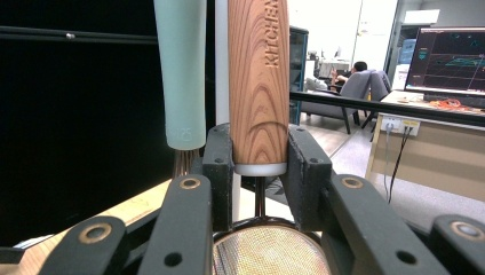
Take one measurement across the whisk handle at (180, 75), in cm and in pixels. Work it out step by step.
Actual size ≈ 2.0 cm
Opposite edges: (163, 75), (204, 75)
Size in the image = 204 − 163 = 41 px
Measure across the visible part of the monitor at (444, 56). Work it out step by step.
Actual size ≈ 31.6 cm
Opposite edges: (444, 28), (444, 88)
Size in the image = 88 − 28 = 60 px
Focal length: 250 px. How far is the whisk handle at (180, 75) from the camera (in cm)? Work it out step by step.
Distance = focal length × actual size / size in the image = 250 × 2.0 / 41 = 12.2 cm
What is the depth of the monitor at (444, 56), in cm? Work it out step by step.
Distance = focal length × actual size / size in the image = 250 × 31.6 / 60 = 131.7 cm
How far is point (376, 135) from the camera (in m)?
1.374
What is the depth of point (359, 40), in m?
4.066
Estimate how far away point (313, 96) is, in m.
1.103
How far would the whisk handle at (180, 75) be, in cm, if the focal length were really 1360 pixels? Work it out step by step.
Distance = focal length × actual size / size in the image = 1360 × 2.0 / 41 = 66.3 cm
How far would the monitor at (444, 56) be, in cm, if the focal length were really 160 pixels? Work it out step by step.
Distance = focal length × actual size / size in the image = 160 × 31.6 / 60 = 84.3 cm
